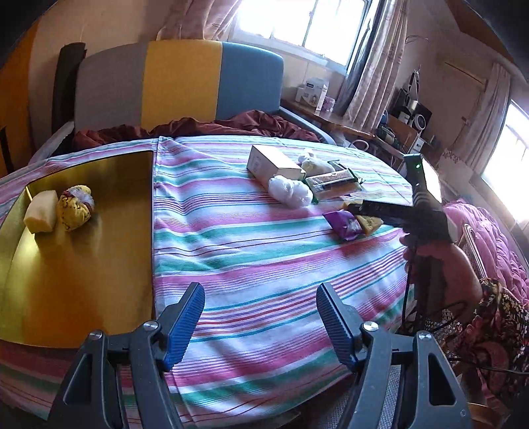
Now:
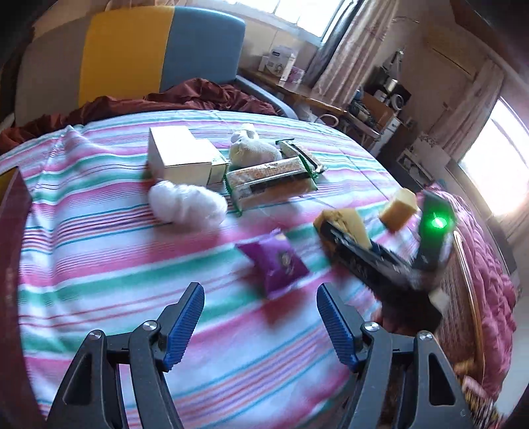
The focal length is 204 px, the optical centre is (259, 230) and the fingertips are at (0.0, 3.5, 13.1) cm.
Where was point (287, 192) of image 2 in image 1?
[343, 190]
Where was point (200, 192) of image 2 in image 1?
[300, 184]
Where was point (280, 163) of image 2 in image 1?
[337, 173]
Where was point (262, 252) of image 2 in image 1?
[339, 217]
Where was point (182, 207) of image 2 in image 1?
[290, 192]
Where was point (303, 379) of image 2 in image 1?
[369, 290]
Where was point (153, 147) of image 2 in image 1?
[258, 157]
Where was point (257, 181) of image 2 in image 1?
[325, 182]
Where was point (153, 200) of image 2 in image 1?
[272, 186]
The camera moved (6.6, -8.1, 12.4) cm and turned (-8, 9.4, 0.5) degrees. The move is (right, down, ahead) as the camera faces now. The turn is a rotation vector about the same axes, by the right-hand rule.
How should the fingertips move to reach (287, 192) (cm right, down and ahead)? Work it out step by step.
Same point in image 1: (343, 190)
Lens distortion: too large to triangulate
Estimated depth ~ 23.3 cm
Right of the camera ~ 3.2 cm
Down from the camera ~ -4.5 cm
From the fingertips = (right, down, depth) - fingertips = (3.2, -4.5, 23.3) - (0.0, 3.5, 13.1) = (3.2, -8.0, 10.2) cm
Between the fingers? no
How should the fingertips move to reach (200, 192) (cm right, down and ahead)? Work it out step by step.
Same point in image 1: (300, 184)
Lens distortion: too large to triangulate
Estimated depth ~ 17.7 cm
Right of the camera ~ -5.4 cm
Down from the camera ~ -3.5 cm
From the fingertips = (right, down, depth) - fingertips = (-5.4, -3.5, 17.7) - (0.0, 3.5, 13.1) = (-5.4, -7.0, 4.6) cm
Between the fingers? no
